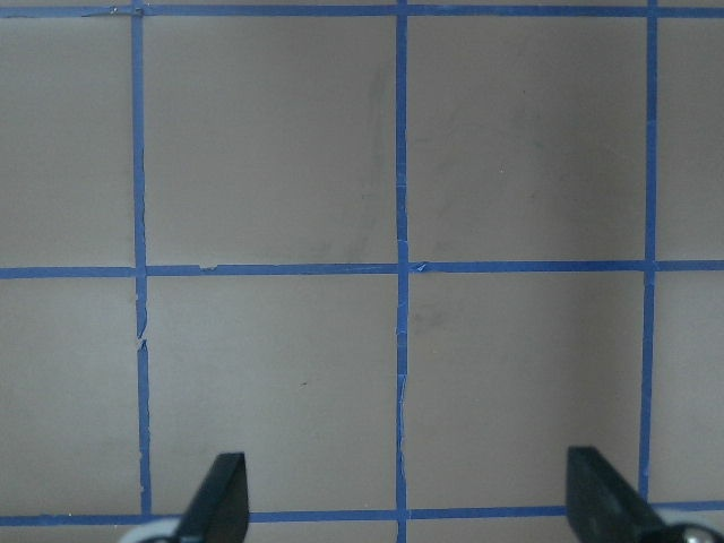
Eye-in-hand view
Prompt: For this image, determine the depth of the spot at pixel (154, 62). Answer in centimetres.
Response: Approximately 47.6cm.

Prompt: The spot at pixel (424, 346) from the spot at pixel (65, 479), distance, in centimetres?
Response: approx 36.1cm

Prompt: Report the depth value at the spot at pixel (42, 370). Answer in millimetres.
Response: Approximately 487mm.

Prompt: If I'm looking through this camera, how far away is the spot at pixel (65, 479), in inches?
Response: 19.4in, roughly.

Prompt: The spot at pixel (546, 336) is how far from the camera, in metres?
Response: It's roughly 0.499m from the lens.

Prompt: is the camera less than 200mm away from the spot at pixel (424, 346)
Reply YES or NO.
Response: NO

